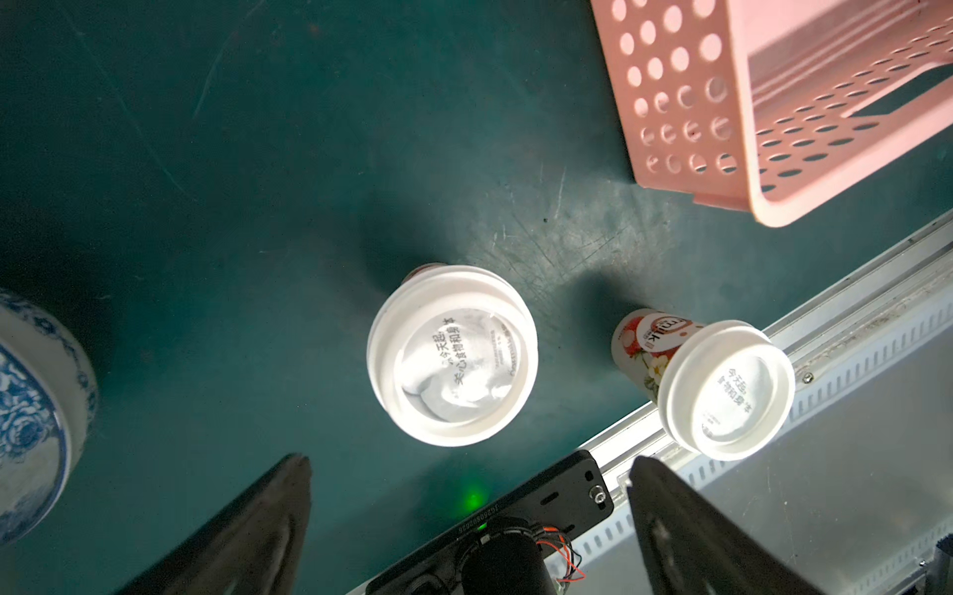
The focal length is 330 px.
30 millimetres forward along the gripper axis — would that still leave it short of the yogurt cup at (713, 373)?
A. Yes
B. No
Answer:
A
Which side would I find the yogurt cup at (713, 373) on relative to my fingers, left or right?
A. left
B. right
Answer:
B
